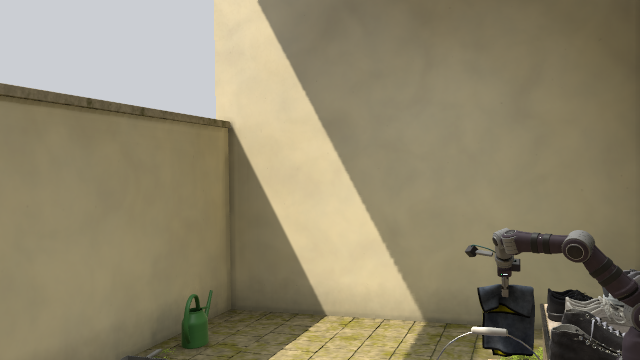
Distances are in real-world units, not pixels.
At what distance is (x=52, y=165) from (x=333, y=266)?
6.745 feet

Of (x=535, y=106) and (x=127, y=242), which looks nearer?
(x=127, y=242)

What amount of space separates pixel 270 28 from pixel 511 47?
1.68 m

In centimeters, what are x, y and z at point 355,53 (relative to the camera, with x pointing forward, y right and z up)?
(407.5, 24.5, 87.3)

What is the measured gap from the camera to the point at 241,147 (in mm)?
4365

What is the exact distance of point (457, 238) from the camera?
3.87 meters

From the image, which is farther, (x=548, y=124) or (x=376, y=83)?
(x=376, y=83)

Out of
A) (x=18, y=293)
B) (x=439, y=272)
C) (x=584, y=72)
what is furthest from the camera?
(x=439, y=272)

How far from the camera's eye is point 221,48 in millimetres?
4405

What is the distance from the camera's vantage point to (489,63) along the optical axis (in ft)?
12.44

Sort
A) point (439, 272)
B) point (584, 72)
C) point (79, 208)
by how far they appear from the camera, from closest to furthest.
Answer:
1. point (79, 208)
2. point (584, 72)
3. point (439, 272)

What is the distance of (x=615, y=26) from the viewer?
3.56m

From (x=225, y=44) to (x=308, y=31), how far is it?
65.8cm

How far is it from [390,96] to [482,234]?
1098 millimetres

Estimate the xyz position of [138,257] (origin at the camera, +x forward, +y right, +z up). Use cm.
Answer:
(334.9, -102.9, -43.9)

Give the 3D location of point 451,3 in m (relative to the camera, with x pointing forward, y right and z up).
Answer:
(3.863, 0.860, 1.154)

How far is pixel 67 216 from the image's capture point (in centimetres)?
282.8

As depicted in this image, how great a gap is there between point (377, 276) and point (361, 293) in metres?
0.17

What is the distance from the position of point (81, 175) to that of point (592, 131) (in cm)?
293.6

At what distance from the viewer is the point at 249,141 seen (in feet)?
14.25

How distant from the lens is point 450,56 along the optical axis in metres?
3.87

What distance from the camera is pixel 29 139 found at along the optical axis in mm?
2614

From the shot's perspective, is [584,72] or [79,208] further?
[584,72]
